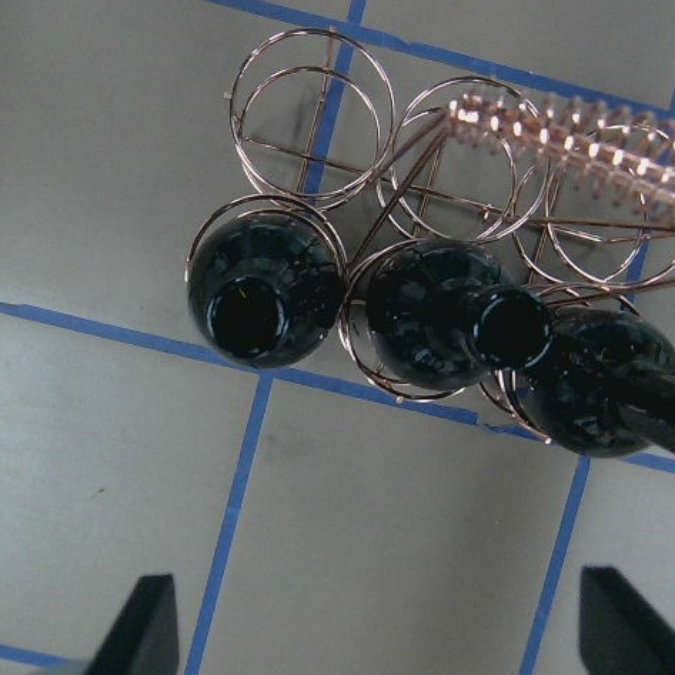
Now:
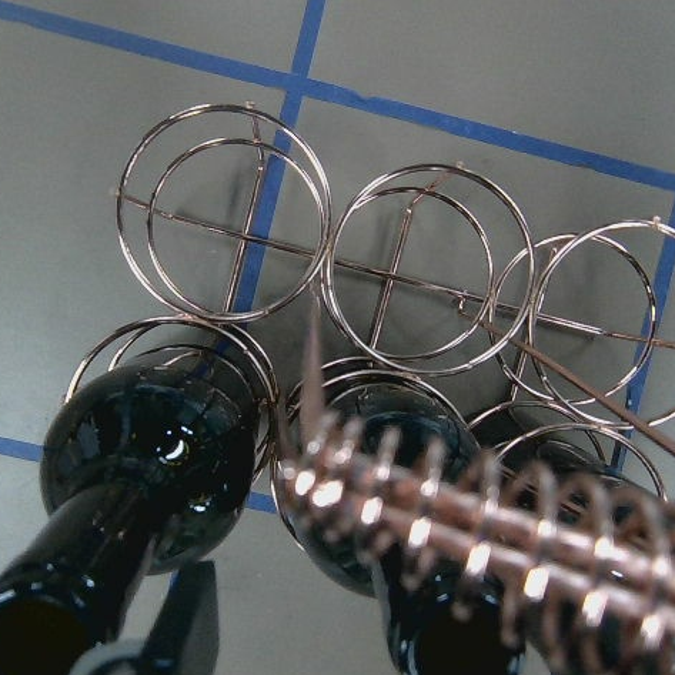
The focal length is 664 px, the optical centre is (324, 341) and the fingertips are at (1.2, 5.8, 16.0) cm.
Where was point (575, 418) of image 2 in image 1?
[583, 285]
